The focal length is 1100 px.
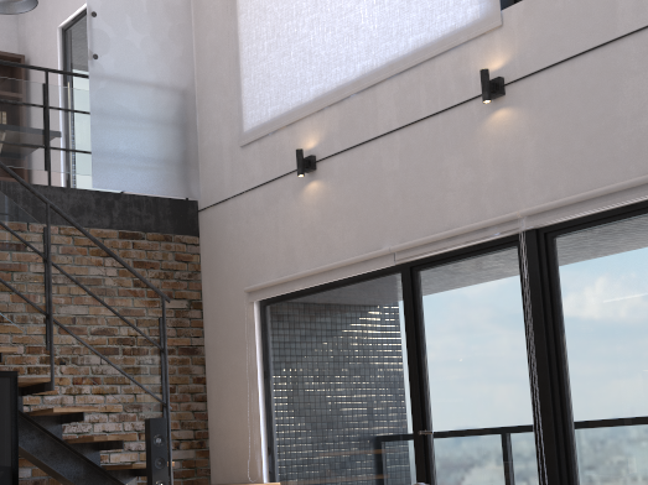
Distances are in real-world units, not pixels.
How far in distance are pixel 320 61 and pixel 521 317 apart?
2449 mm

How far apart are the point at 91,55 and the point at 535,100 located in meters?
3.73

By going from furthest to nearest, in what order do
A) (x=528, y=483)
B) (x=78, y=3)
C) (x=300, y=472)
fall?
1. (x=78, y=3)
2. (x=300, y=472)
3. (x=528, y=483)

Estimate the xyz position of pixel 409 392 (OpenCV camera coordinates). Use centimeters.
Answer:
(52, 92, 669)

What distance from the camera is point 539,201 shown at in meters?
5.90

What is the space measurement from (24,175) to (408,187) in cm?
579

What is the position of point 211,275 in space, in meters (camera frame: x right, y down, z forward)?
(-0.87, 0.25, 8.44)

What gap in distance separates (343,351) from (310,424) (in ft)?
2.01

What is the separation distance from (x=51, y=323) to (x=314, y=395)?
1.87 meters

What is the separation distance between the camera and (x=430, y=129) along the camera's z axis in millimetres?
6604

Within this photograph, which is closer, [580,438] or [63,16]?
[580,438]

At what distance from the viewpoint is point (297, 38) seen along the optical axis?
7.72m

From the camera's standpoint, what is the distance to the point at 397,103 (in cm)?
686

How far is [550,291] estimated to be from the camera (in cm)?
588

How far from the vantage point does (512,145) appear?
6.08 metres

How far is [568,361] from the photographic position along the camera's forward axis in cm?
577

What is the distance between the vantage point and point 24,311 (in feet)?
21.6

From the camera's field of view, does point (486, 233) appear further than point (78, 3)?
No

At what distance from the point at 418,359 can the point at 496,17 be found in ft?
6.70

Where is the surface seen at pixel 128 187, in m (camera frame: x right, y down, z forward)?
(-1.47, -0.41, 8.23)

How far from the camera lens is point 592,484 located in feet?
18.3

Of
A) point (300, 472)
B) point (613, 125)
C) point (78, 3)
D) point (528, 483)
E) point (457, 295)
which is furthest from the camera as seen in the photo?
point (78, 3)

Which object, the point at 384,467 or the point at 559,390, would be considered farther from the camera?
the point at 384,467
